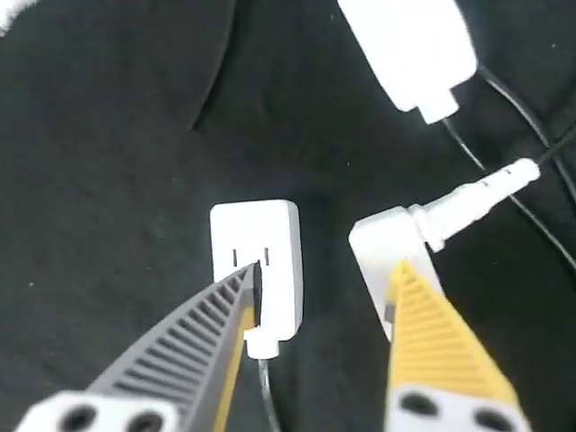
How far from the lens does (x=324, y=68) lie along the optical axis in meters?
0.16

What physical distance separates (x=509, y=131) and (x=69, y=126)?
7.14 inches

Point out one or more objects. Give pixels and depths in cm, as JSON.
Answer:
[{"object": "white plug", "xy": [477, 189], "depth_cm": 12.8}, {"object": "white outlet socket", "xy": [269, 234], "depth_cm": 14.5}]

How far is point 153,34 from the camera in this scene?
0.17 metres

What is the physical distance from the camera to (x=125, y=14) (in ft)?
0.58

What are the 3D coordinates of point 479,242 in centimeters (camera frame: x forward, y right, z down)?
(15.3, 7.0, 1.0)

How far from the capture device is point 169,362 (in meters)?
0.09

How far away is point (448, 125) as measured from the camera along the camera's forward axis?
15.3cm

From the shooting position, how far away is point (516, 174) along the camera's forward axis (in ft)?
0.41

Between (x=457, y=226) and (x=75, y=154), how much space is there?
0.526 feet

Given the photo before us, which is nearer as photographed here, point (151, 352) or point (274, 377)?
point (151, 352)

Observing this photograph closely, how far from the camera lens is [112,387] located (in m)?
0.08

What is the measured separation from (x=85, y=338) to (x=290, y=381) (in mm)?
94

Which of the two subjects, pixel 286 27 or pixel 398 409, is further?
pixel 286 27

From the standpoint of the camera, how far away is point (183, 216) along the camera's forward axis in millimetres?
174

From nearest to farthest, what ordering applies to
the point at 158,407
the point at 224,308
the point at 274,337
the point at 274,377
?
the point at 158,407
the point at 224,308
the point at 274,337
the point at 274,377

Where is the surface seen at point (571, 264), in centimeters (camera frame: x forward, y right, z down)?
(14.8, 9.9, 1.7)

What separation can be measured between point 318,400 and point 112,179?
128 mm
